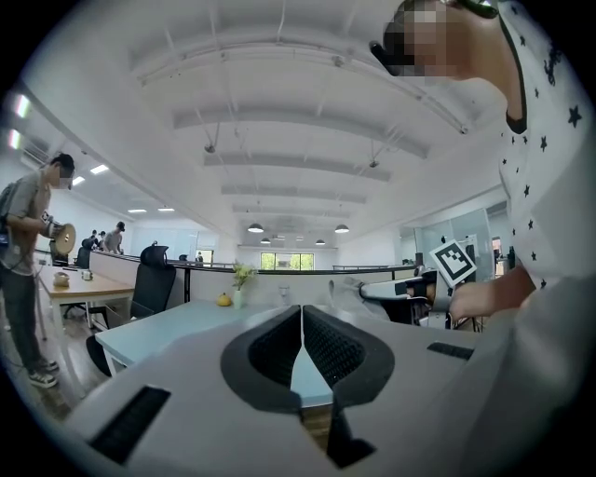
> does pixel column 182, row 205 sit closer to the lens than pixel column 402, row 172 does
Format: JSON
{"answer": true}
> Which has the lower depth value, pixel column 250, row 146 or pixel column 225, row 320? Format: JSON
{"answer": "pixel column 225, row 320"}
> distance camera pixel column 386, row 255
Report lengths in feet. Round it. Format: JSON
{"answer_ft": 14}
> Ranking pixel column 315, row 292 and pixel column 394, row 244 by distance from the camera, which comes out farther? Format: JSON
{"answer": "pixel column 394, row 244"}
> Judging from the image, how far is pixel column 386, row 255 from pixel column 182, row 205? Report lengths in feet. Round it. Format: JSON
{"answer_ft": 20}
